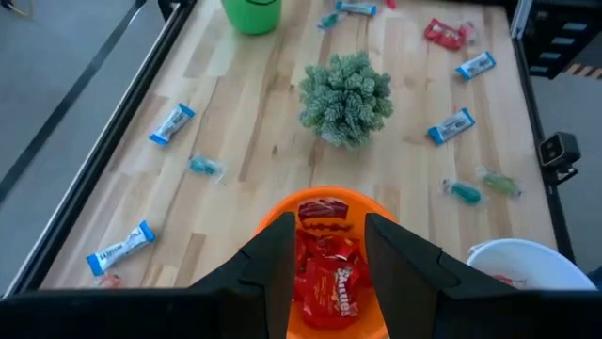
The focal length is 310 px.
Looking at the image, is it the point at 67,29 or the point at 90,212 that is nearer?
the point at 90,212

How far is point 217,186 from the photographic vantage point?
1.613 ft

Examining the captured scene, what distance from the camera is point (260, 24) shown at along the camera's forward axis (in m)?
0.626

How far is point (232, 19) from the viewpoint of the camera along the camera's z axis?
630 mm

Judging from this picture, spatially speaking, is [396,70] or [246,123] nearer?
[246,123]

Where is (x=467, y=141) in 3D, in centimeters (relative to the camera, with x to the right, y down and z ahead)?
(28.8, -5.4, 53.0)

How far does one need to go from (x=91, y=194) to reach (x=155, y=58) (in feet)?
0.976

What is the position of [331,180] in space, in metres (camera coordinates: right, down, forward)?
(0.045, 0.013, 0.497)

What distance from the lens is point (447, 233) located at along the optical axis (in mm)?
454

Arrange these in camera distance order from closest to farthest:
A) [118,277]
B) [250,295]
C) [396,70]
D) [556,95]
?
1. [250,295]
2. [118,277]
3. [396,70]
4. [556,95]

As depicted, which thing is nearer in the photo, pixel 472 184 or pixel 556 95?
pixel 472 184

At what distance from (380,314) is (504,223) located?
0.910 ft

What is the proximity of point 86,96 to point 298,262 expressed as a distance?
6.121 feet

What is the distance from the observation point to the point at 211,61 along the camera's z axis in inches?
24.62

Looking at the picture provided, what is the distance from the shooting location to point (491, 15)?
27.19 inches

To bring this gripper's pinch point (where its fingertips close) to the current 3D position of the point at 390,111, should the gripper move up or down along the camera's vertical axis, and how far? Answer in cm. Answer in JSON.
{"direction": "up", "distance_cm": 10.7}

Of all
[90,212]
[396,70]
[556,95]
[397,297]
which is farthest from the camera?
[556,95]

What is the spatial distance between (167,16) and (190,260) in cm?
58.8

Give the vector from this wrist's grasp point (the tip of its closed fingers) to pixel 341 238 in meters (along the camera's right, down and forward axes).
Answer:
(0.036, 0.060, 0.255)

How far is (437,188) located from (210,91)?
1.465ft

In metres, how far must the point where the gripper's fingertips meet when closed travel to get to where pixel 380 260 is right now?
0.025

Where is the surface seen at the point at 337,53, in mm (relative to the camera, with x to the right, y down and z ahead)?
(70, -249, 636)

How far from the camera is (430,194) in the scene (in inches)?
19.03

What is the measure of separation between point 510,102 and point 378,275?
24.67 inches

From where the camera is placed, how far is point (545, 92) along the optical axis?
64.95 inches

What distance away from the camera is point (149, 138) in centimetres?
53.6

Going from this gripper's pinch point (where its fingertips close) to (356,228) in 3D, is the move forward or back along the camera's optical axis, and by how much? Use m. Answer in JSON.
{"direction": "forward", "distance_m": 0.276}
